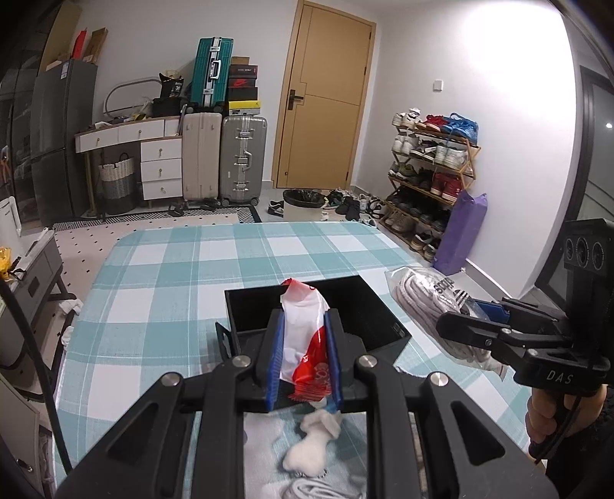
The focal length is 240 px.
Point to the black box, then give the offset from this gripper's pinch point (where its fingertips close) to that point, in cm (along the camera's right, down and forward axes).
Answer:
(384, 326), offset (9.3, 5.0, 12.8)

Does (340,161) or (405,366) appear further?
(340,161)

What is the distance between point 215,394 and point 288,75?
2454 millimetres

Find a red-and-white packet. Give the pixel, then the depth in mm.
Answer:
[303,326], 112 mm

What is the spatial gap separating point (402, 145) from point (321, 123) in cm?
102.6

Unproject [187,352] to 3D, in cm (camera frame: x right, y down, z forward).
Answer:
(-14.3, 11.8, 24.1)

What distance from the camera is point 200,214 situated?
1.612m

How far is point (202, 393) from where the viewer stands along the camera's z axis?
0.064 m

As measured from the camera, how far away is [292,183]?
8.004 ft

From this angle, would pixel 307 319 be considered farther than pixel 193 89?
No

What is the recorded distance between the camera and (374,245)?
0.566m

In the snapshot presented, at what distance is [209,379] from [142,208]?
207.8 cm

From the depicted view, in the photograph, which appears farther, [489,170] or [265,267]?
[489,170]

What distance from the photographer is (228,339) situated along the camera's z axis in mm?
221

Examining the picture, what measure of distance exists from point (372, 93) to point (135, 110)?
2.333 meters

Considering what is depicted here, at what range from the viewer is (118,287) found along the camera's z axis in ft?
0.983

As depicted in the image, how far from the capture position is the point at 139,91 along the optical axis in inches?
49.54

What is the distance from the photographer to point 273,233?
54.4 cm

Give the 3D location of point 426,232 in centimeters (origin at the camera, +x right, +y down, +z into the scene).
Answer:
(90.0, -17.0, 159.2)
